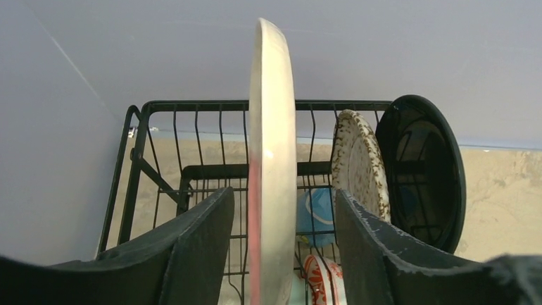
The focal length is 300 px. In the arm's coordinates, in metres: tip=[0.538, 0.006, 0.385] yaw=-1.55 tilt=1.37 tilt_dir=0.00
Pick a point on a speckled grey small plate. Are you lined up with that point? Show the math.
Speckled grey small plate: pixel (357, 166)
Spot straight below the gripper: (283, 193)
Gap right in the image ~ 0.066 m
Gap up in the image ~ 0.061 m
Image right, in the arm's axes = (cos(yaw), sin(yaw)) = (cos(-1.55), sin(-1.55)) = (0.021, -1.000)
Image up, in the arm's axes = (-sin(yaw), cos(yaw)) = (1.000, 0.021)
Move = gap right * image right + gap up * image up = 0.066 * (0.021, -1.000) + 0.061 * (1.000, 0.021) = (0.062, -0.065) m
Goal = tip + move = (0.538, 0.006) + (0.062, -0.065) = (0.600, -0.059) m
Length of the move = sqrt(0.062**2 + (-0.065)**2) = 0.090 m
Lined up (within 0.02 m)? 0.090 >= 0.02, so no
